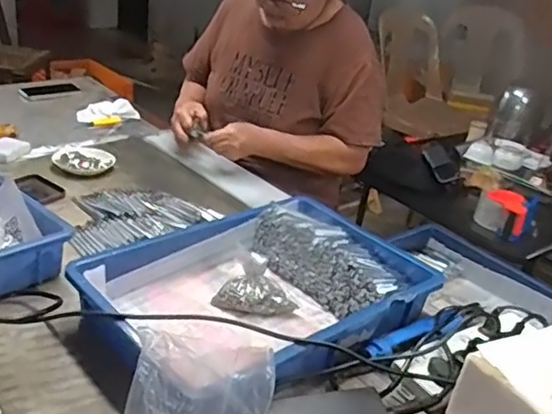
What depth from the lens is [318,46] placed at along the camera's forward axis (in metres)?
1.169

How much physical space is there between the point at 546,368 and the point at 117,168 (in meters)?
0.868

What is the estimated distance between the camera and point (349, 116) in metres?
1.196

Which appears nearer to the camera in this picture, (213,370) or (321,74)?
(213,370)

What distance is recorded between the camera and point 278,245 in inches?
36.23

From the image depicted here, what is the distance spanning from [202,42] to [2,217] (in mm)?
650

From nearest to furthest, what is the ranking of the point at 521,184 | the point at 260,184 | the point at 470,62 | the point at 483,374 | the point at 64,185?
the point at 483,374 < the point at 64,185 < the point at 260,184 < the point at 521,184 < the point at 470,62

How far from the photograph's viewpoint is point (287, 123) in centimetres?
120.6

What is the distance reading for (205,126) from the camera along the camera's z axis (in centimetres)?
121.1

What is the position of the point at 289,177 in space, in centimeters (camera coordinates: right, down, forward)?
(2.7, -6.2, 131.0)

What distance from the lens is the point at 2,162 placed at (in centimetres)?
111.7

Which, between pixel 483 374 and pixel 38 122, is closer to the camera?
pixel 483 374

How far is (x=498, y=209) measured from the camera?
137.1cm

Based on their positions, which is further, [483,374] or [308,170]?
[308,170]

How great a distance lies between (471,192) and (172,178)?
2.573 feet

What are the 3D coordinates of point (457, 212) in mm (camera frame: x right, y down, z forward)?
(451, 15, 1565)

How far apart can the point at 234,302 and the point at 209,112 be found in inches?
22.64

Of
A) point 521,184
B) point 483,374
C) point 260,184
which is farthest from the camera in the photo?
point 521,184

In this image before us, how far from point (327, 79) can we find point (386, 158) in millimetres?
588

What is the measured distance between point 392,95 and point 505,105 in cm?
70.5

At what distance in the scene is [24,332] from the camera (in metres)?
0.714

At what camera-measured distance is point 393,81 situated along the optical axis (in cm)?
258.9

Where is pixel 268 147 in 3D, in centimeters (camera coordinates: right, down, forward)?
(-1.6, -11.4, 117.8)
